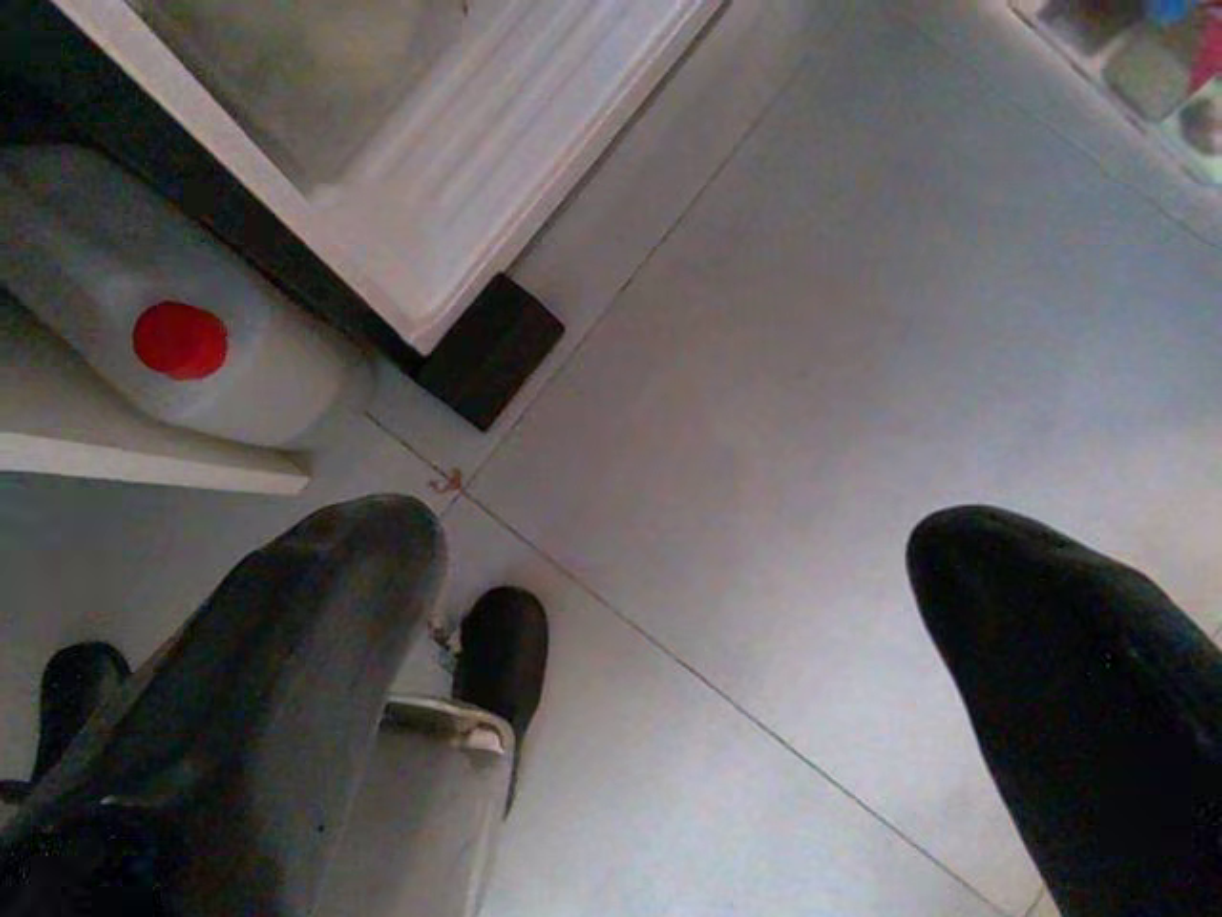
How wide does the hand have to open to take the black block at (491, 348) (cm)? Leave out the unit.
7.1
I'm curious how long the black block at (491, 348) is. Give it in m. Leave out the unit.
0.111
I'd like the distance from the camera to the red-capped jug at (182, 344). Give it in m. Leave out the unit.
0.416
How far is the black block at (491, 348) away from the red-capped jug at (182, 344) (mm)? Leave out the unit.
258
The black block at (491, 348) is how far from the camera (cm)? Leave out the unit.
63.6
